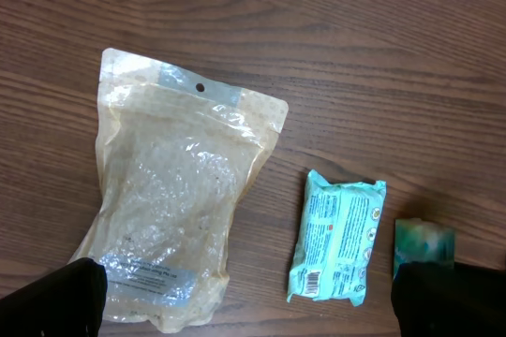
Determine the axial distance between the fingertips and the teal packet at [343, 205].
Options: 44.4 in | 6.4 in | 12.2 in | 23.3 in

6.4 in

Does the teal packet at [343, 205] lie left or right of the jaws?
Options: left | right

right

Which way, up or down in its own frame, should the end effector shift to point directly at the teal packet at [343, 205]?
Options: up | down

down

